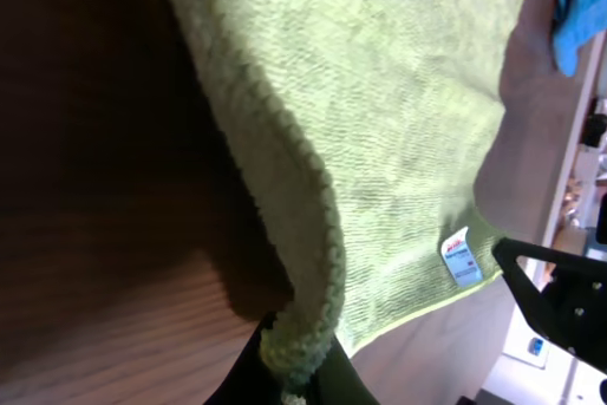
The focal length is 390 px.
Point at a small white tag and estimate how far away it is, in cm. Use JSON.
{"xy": [464, 268], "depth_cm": 27.8}
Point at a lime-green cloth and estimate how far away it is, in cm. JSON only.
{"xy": [348, 66], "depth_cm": 13.5}
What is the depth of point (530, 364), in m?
2.952
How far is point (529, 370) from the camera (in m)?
2.967
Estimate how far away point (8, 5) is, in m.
0.064
